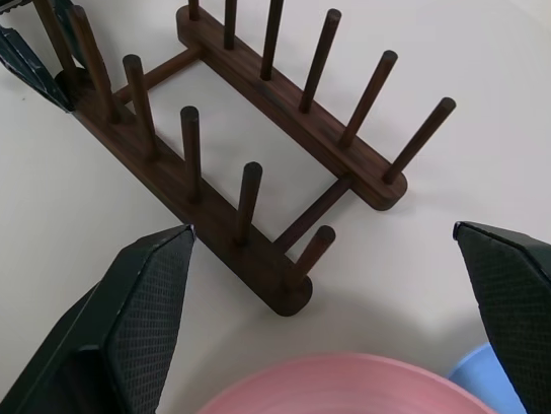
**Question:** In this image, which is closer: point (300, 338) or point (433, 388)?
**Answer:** point (433, 388)

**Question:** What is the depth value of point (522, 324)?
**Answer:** approximately 0.076 m

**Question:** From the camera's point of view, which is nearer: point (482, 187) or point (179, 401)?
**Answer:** point (179, 401)

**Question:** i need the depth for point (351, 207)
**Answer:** approximately 0.255 m

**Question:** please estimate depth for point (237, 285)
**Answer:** approximately 0.222 m

